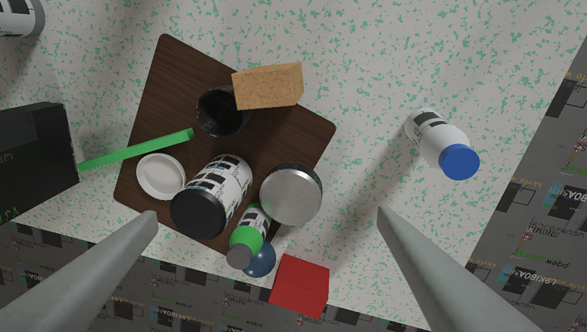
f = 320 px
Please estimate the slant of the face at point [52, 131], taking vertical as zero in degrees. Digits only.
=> 0
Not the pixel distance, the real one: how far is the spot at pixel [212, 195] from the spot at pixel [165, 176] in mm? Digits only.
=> 170
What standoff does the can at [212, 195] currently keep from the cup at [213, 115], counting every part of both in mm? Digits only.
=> 37
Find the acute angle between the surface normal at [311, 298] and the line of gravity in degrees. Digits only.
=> 1
